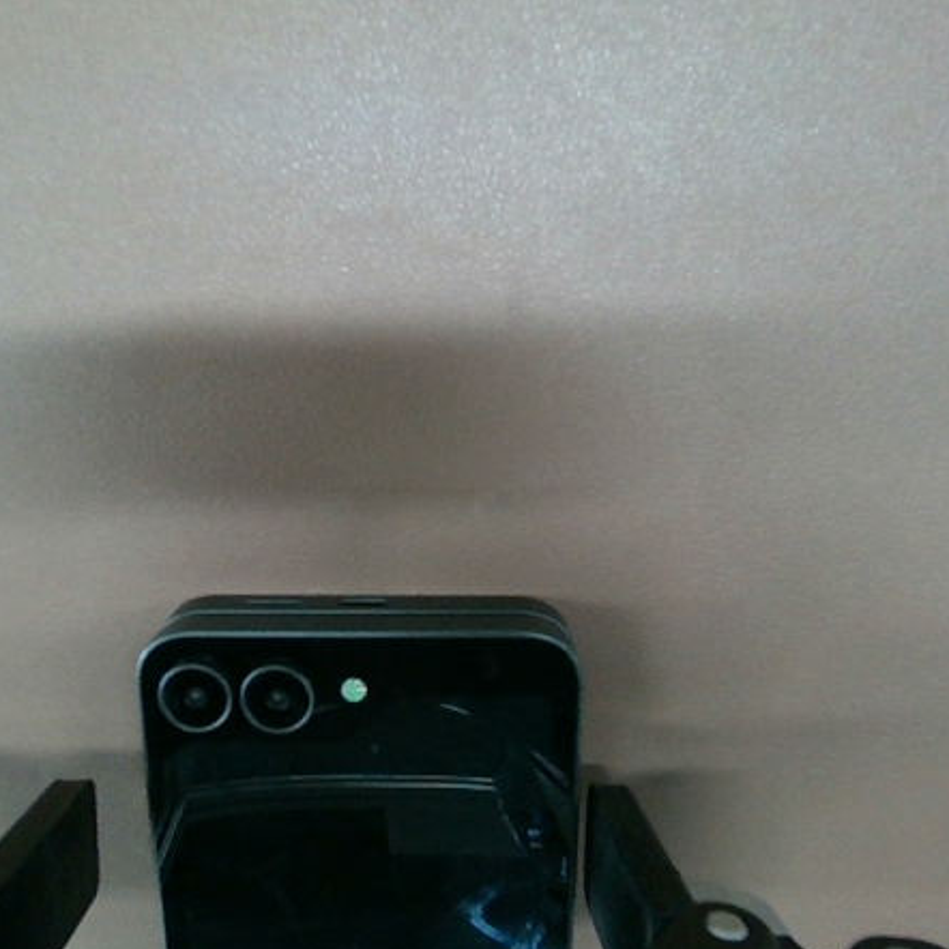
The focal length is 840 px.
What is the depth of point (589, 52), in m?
0.120
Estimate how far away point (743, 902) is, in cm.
15.5
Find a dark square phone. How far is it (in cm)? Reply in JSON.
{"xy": [361, 767], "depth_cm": 13.3}
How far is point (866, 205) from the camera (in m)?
0.123
